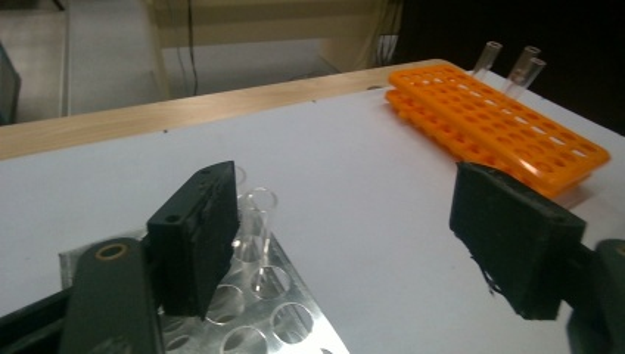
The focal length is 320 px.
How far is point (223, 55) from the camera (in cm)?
214.8
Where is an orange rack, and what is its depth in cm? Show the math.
Pixel: (501, 126)
Edge pixels: (390, 76), (581, 181)
Size in the image = sqrt((581 - 390)^2 + (181 - 76)^2) = 218 px
Physical size: about 24.6 cm
Distance from the camera = focal length * physical size / size in the image = 320 * 24.6 / 218 = 36.1 cm
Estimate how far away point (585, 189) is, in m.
0.369
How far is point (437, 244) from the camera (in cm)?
28.5
